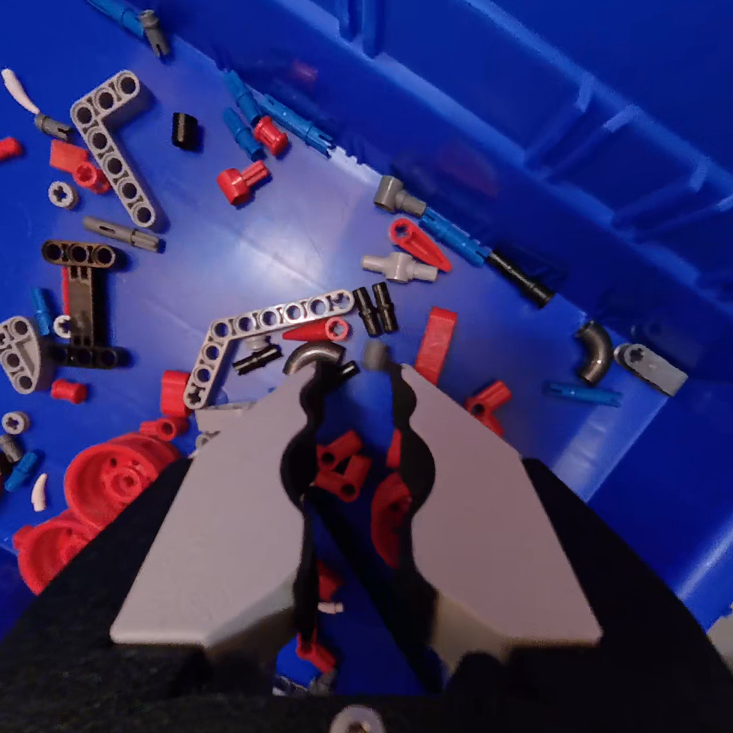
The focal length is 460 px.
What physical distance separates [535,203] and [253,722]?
11.6cm

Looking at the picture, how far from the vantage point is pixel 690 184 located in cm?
8.2

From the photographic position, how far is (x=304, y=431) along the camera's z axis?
102 mm

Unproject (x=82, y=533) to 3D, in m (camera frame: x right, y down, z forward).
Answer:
(-0.097, 0.058, 0.151)

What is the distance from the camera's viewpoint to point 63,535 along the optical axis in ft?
0.50

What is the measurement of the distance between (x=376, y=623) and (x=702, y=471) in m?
0.12

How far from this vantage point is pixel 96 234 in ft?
0.51

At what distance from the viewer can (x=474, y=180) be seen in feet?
0.40

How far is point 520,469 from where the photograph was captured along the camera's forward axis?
9.2 centimetres

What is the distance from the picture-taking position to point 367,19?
0.09 m

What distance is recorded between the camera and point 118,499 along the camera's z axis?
14.8 centimetres

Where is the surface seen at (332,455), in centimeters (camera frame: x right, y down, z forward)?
(-1.2, 3.2, 15.8)

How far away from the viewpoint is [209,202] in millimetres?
155

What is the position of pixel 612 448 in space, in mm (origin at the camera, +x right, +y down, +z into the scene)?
(85, 30, 158)

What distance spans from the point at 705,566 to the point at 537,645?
0.271 feet

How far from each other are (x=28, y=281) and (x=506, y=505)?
167mm

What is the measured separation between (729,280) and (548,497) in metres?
0.06

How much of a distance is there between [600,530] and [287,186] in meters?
0.13
